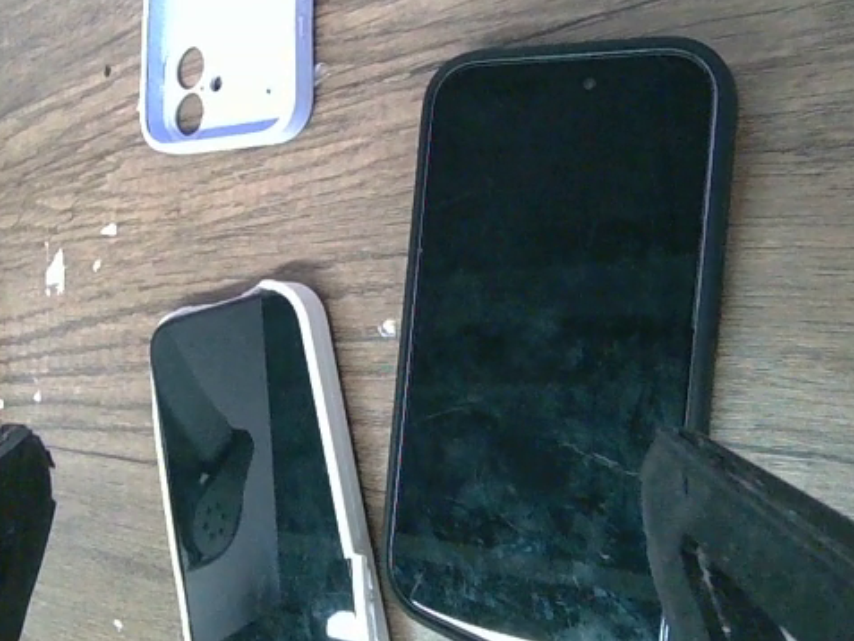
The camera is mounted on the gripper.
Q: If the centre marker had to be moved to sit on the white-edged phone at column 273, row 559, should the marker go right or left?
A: Left
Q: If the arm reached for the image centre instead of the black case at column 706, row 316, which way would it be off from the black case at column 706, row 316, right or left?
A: Left
